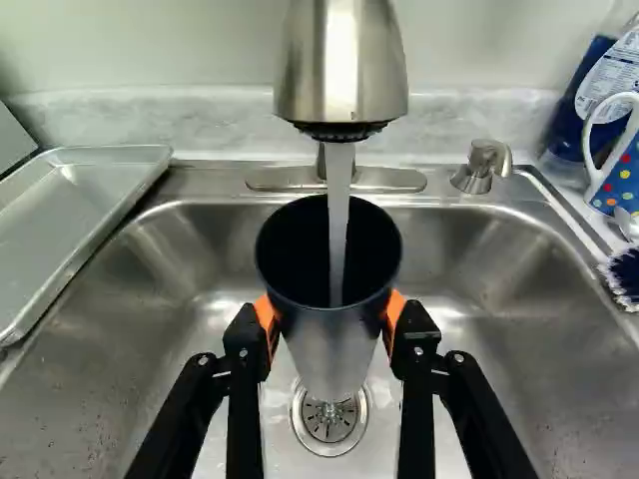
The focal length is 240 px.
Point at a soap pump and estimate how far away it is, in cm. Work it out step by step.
Location: (481, 166)
Edge pixels: (469, 194), (500, 141)
Apparent size = sqrt((500 - 469)^2 + (194 - 141)^2) = 61 px
True size ≈ 7.5 cm
Depth = focal length * true size / apparent size = 240 * 7.5 / 61 = 29.5 cm
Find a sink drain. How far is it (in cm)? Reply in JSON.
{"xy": [329, 422], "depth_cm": 34.5}
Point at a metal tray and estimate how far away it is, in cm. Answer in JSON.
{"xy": [75, 225], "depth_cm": 29.7}
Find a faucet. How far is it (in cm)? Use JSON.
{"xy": [341, 70], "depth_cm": 7.8}
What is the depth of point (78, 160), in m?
0.39
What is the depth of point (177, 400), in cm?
10.0
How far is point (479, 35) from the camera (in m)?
0.31
